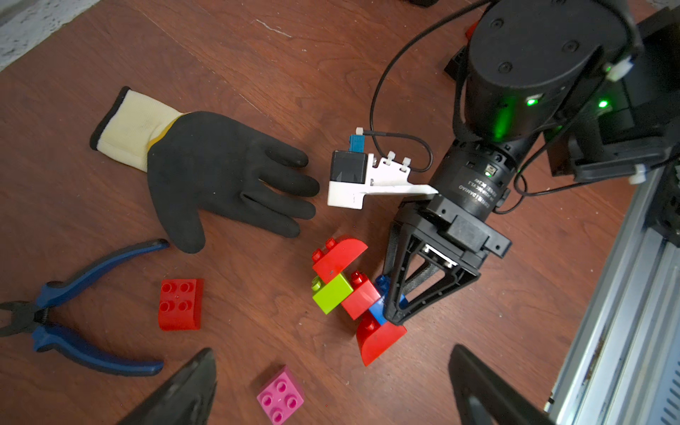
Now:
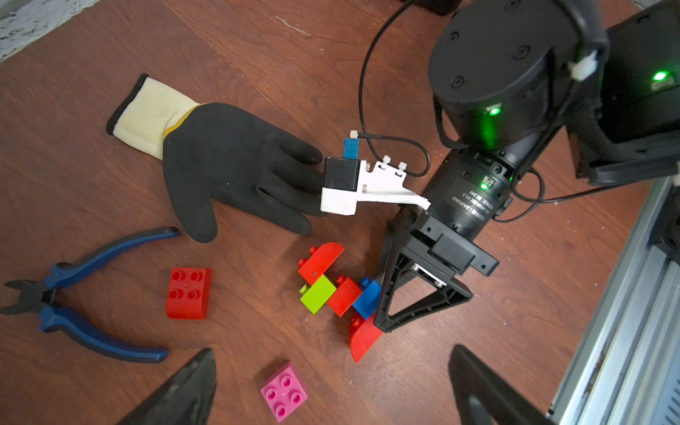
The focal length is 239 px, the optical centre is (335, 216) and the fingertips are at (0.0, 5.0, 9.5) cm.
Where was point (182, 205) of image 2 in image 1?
[168, 217]
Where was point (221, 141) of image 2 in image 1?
[205, 150]
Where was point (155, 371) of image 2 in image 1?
[151, 383]
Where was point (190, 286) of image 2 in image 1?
[181, 297]
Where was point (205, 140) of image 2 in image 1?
[190, 149]
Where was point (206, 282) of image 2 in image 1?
[197, 292]
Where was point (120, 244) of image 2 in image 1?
[110, 259]
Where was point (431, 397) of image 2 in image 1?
[429, 393]
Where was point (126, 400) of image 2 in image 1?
[123, 413]
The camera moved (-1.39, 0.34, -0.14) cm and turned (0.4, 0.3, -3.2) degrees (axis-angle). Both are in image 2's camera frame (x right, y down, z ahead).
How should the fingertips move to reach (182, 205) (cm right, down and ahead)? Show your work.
In image 1: (168, 217)
Lens distortion: small
Without the rotation = (168, 217) rotated by (-0.4, -0.3, 3.2) degrees = (166, 209)
Shift in x = 166 − 182 = -16 px
Pixels from centre = 166 − 335 = -169 px
Depth = (focal length × move right − pixels from centre × move ahead) ÷ shift = (239 × (-1.39) − (-169) × (-0.14)) ÷ (-16) = (-332.21 − 23.66) ÷ (-16) = -355.87 ÷ (-16) = 22.2 cm
Right of the camera = (x − centre x) × depth ÷ focal length = (182 − 335) × 22.2 ÷ 239 = -14.2 cm
Down from the camera = (y − centre y) × depth ÷ focal length = (205 − 216) × 22.2 ÷ 239 = -1.0 cm
Offset = (right, down, depth) − fingertips = (-14.2, -1.0, 22.2) − (0.0, 5.0, 9.5) = (-14.2, -6.0, 12.7) cm
Is that point where the fingertips would close? no
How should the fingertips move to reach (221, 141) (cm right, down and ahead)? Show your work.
In image 1: (205, 150)
Lens distortion: small
Without the rotation = (205, 150) rotated by (-0.4, -0.3, 3.2) degrees = (207, 144)
Shift in x = 207 − 221 = -14 px
Pixels from centre = 207 − 335 = -128 px
Depth = (focal length × move right − pixels from centre × move ahead) ÷ shift = (239 × (-1.39) − (-128) × (-0.14)) ÷ (-14) = (-332.21 − 17.92) ÷ (-14) = -350.13 ÷ (-14) = 25.0 cm
Right of the camera ≈ -11.9 cm
Down from the camera ≈ -7.4 cm
Offset = (right, down, depth) − fingertips = (-11.9, -7.4, 25.0) − (0.0, 5.0, 9.5) = (-11.9, -12.4, 15.5) cm
Is that point where the fingertips would close? no
